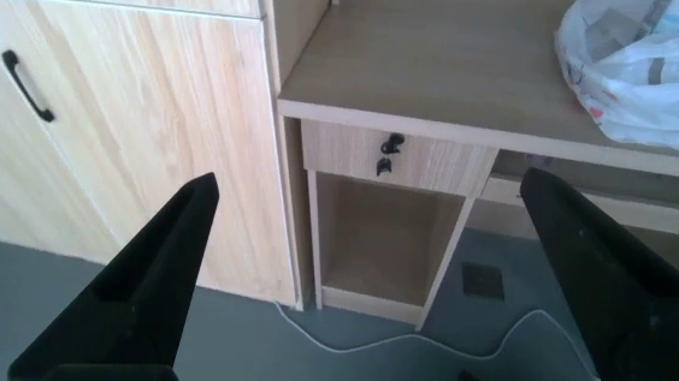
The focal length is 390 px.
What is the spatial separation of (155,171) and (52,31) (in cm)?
26.5

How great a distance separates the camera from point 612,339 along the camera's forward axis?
8.8cm

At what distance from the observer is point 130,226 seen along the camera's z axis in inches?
34.42

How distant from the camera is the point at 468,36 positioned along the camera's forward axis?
0.696 metres

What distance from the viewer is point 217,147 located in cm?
64.7

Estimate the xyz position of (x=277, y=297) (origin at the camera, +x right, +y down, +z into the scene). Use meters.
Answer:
(-0.159, 0.278, 0.994)

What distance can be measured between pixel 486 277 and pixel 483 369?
10.45 inches

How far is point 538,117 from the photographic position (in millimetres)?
555

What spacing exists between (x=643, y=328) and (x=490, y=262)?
118.1 cm

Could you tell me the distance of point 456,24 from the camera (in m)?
0.723

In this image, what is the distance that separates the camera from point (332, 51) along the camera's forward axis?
65.3 cm

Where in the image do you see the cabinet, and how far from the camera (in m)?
[127, 109], 0.624 m

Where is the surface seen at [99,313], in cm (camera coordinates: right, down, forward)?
(-4.8, 2.5, 7.7)

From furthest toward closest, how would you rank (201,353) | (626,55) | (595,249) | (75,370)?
1. (201,353)
2. (626,55)
3. (595,249)
4. (75,370)

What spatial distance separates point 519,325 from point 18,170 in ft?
4.119

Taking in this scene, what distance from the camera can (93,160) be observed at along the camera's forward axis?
72.7cm

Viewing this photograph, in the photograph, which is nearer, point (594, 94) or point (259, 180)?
point (594, 94)

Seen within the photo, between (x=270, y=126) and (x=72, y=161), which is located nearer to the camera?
(x=270, y=126)
